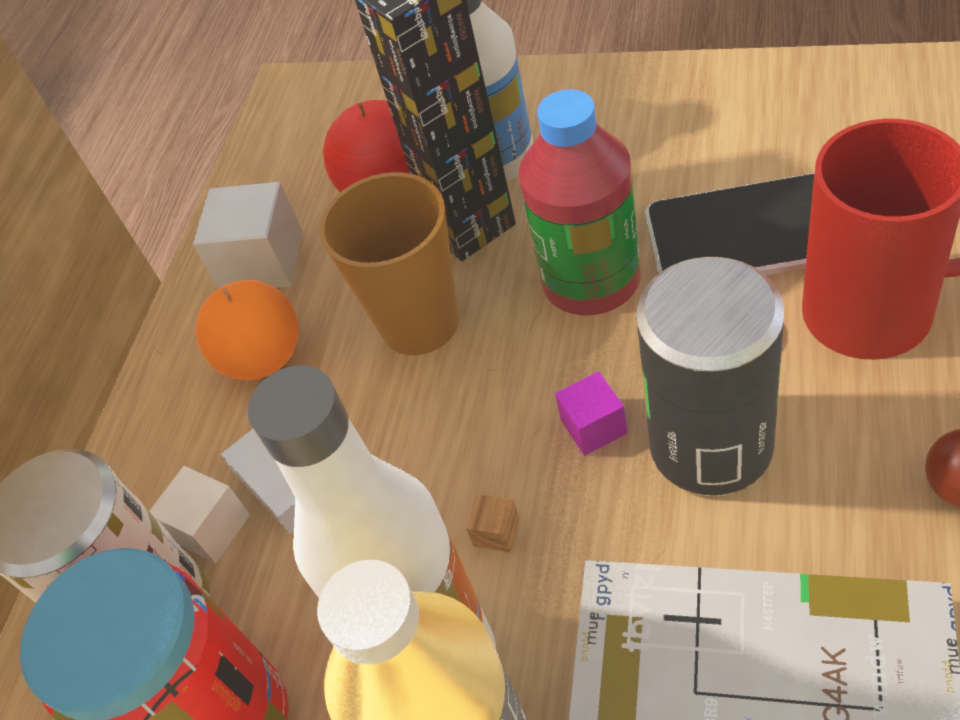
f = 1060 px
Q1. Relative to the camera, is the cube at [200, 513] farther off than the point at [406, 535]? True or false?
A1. True.

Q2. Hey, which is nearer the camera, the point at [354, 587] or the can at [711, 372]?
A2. point at [354, 587]

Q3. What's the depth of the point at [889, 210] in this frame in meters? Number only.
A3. 0.588

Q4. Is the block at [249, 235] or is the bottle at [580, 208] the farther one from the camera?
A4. block

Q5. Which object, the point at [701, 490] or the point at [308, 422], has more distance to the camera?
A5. point at [701, 490]

